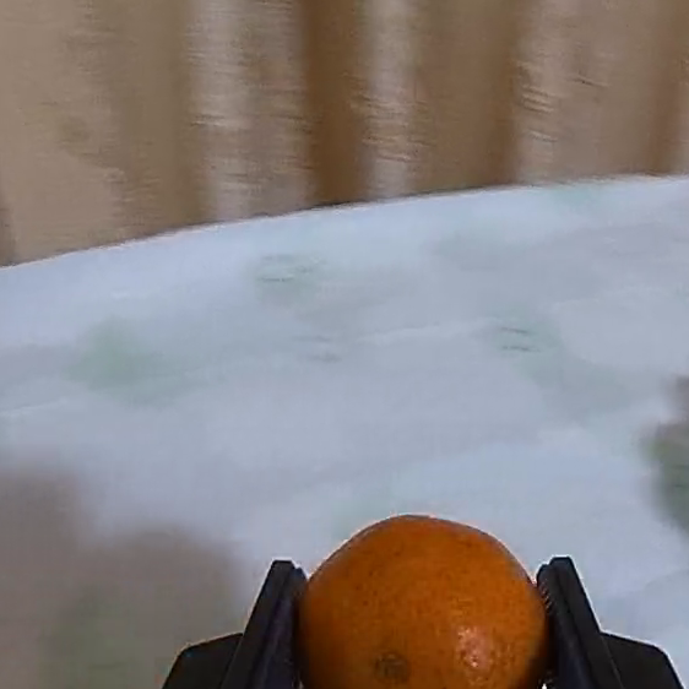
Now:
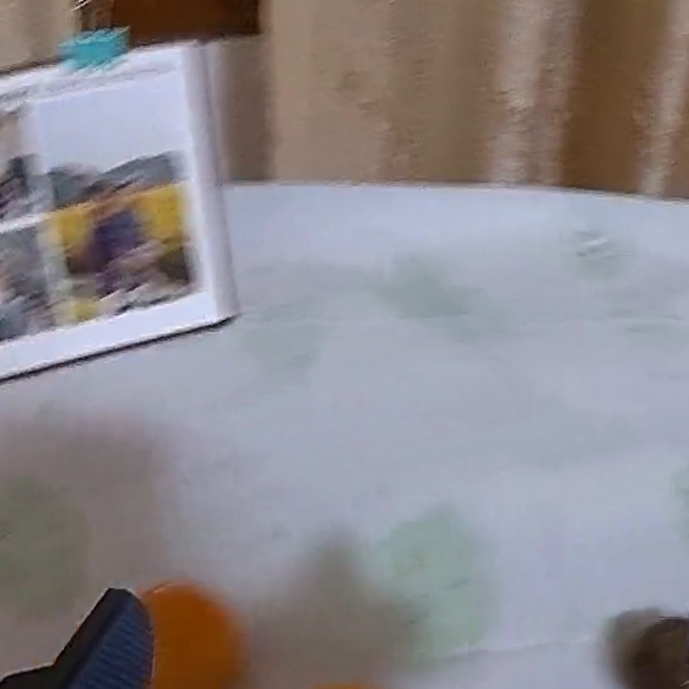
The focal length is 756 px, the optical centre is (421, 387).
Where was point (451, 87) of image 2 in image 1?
[167, 120]
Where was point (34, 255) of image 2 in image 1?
out of view
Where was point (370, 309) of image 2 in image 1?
[58, 388]
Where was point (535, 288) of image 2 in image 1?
[219, 331]
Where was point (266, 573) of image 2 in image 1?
out of view
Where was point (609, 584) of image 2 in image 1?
hidden
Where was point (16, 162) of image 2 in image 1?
out of view
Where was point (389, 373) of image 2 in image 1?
[68, 455]
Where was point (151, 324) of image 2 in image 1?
out of view
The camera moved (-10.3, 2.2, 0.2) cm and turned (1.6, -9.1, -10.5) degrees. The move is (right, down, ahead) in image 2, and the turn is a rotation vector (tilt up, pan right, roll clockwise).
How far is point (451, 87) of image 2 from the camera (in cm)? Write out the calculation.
In image 1: (167, 120)
Lens distortion: too large to triangulate
Depth by eye ~ 61.4 cm
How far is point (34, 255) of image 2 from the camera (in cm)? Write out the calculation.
In image 1: out of view, so can't triangulate
Depth by eye ~ 31.5 cm
